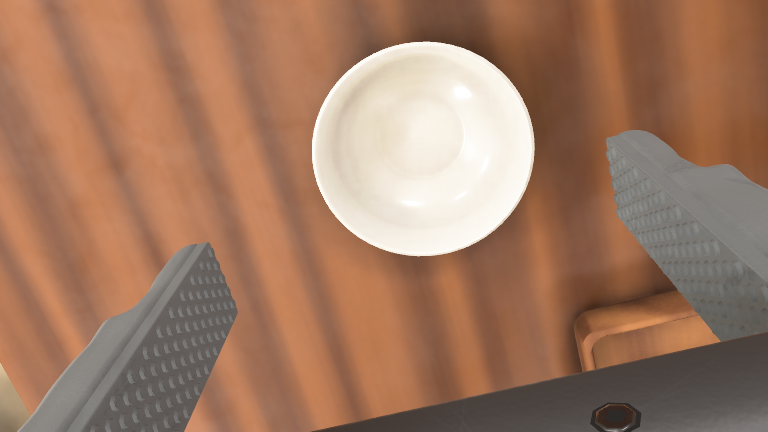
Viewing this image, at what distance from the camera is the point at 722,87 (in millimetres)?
326

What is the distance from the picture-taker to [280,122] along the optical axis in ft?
1.107

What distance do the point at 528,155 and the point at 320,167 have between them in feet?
0.309

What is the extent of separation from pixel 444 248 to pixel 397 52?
3.71 inches

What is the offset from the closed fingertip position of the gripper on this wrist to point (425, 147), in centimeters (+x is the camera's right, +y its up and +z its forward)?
(1.3, 3.8, 14.8)

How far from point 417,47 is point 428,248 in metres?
0.094

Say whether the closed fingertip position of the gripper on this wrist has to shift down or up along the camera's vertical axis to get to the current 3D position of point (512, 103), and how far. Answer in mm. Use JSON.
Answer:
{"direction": "up", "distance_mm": 54}

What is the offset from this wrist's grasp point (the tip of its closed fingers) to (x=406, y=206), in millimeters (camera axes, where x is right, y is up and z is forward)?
(4, 9, 153)

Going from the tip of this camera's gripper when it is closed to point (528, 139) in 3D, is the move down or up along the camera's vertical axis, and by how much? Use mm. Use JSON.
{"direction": "up", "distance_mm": 38}

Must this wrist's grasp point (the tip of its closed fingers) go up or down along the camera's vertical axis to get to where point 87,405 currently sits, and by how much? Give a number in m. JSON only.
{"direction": "down", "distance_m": 0.030}

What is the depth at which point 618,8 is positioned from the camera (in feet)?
1.029

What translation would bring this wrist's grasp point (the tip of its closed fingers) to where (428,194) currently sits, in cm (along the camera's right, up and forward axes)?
(1.5, 1.5, 15.3)

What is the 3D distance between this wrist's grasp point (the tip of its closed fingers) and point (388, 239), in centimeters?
13.5

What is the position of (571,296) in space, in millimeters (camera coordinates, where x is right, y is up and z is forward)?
(104, -45, 370)

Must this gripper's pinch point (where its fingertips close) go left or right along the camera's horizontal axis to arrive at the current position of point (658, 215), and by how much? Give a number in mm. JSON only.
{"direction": "right", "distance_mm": 51}

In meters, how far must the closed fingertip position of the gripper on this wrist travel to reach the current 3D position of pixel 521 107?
0.128

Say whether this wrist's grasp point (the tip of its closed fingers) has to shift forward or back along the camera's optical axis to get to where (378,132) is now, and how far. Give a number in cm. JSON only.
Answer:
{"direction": "forward", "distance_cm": 14.5}

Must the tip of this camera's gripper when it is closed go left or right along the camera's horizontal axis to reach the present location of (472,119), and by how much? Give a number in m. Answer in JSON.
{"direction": "right", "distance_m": 0.036}

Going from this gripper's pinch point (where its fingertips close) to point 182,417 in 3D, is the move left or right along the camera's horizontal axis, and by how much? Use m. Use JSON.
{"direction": "left", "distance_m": 0.052}

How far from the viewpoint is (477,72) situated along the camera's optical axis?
30.3cm
